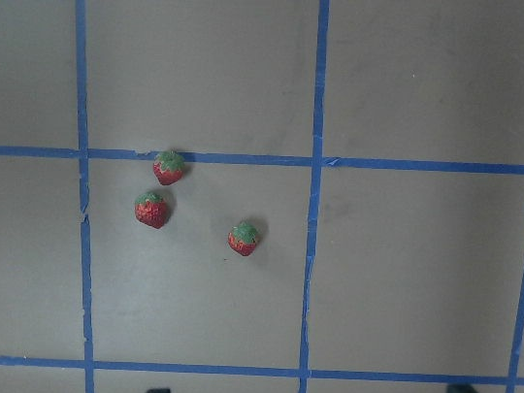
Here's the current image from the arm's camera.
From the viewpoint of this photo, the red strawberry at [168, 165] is 44.4 centimetres away.
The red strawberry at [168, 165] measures 2.8 centimetres across.
